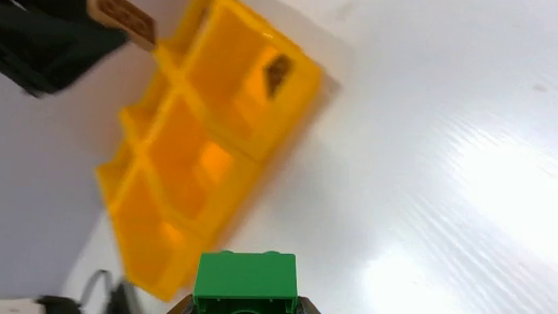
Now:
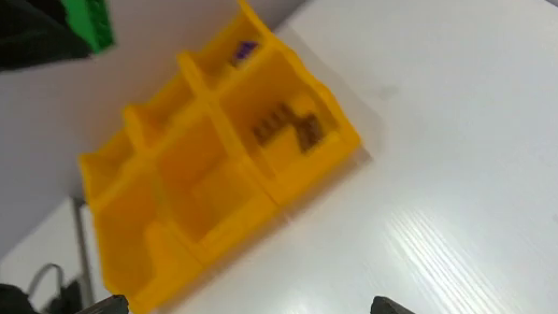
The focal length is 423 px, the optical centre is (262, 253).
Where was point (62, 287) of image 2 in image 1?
[112, 291]
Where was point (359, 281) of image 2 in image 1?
[347, 216]
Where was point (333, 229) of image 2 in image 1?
[316, 170]
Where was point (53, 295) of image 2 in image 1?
[104, 299]
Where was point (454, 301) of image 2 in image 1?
[440, 211]
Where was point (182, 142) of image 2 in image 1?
[166, 127]
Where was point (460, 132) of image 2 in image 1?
[420, 26]
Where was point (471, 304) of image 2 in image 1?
[458, 210]
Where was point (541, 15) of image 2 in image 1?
out of view
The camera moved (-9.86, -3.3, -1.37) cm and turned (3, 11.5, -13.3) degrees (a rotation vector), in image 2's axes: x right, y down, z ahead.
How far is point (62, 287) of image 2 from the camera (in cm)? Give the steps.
Same point in image 1: (112, 291)
Lens distortion: small
Corrected for the turn = (112, 291) rotated by (-3, -11.5, 13.3) degrees = (-1, 268)
Disparity in x = -1 - 62 = -63 px
Pixels from centre = -1 - 262 = -263 px
Depth = (focal length * move right - pixels from centre * move ahead) / disparity = (423 * (-9.86) - (-263) * (-1.37)) / (-63) = (-4170.78 - 360.31) / (-63) = -4531.09 / (-63) = 71.9 cm
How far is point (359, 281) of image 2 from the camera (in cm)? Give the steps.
Same point in image 1: (347, 216)
Lens distortion: small
Corrected for the turn = (347, 216) rotated by (-3, -11.5, 13.3) degrees = (265, 249)
Disparity in x = 265 - 359 = -94 px
Pixels from centre = 265 - 262 = 3 px
Depth = (focal length * move right - pixels from centre * move ahead) / disparity = (423 * (-9.86) - 3 * (-1.37)) / (-94) = (-4170.78 - (-4.11)) / (-94) = -4166.67 / (-94) = 44.3 cm
